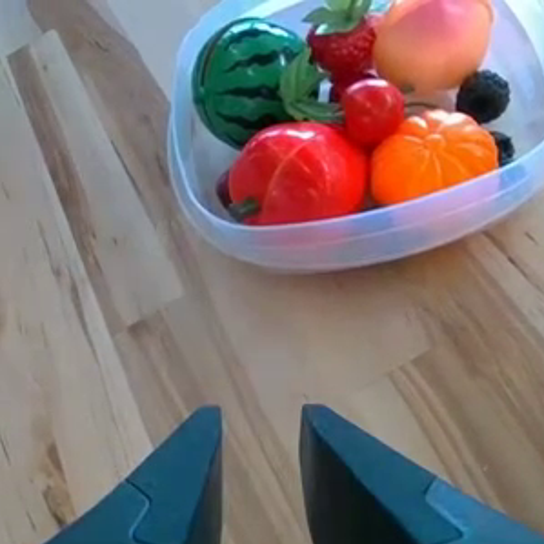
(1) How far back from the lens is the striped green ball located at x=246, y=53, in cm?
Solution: about 28.6 cm
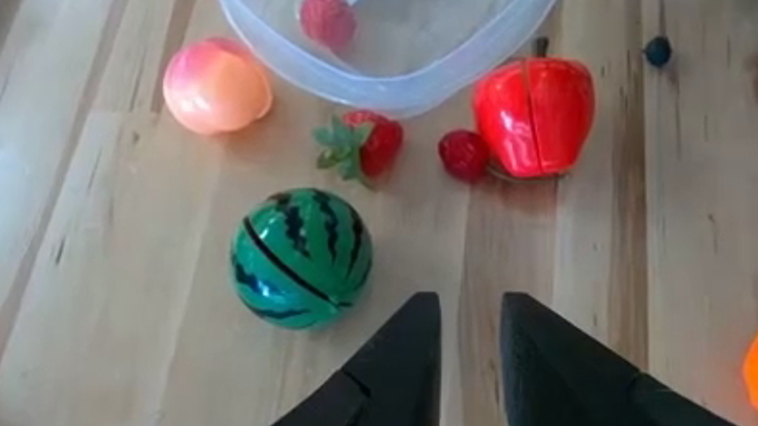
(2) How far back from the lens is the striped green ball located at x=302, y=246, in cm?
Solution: about 25.1 cm
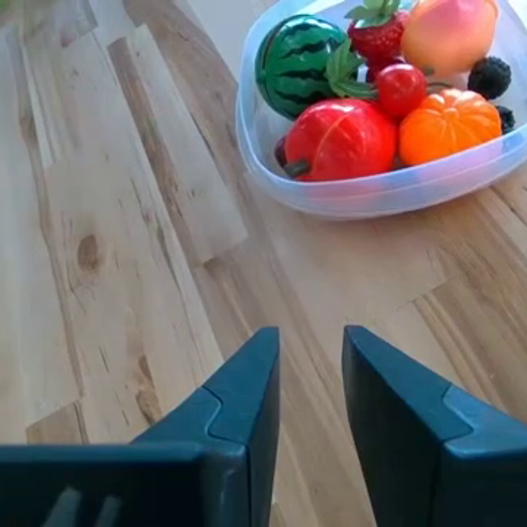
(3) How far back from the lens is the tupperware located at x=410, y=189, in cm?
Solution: about 25.0 cm
